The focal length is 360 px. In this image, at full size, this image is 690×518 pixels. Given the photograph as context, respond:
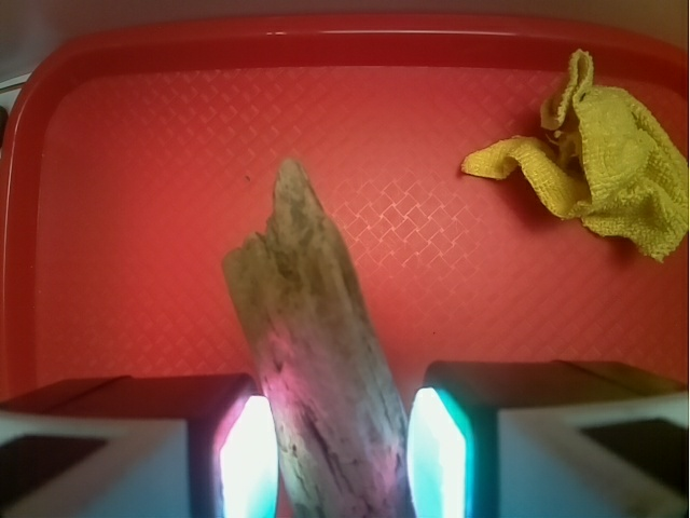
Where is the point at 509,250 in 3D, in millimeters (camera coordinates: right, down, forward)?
(86, -6, 167)

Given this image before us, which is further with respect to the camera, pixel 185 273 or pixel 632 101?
pixel 185 273

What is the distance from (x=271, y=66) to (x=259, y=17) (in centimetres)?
2.3

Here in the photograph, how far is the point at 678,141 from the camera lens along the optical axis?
0.524 ft

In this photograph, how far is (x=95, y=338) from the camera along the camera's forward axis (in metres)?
0.186

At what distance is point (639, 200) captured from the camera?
13.8cm

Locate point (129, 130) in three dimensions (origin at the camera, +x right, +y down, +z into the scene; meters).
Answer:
(-0.107, -0.072, 0.186)

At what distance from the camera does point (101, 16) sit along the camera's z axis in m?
0.165

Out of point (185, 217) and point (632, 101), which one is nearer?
point (632, 101)

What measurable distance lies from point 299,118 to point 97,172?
0.114 metres

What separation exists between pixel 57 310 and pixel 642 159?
286mm

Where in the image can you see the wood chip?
(314,367)

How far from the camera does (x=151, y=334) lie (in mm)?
183

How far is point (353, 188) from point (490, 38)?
95 millimetres

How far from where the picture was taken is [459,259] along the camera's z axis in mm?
169

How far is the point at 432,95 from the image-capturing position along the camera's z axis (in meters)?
0.172

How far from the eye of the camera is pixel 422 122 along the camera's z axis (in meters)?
0.172
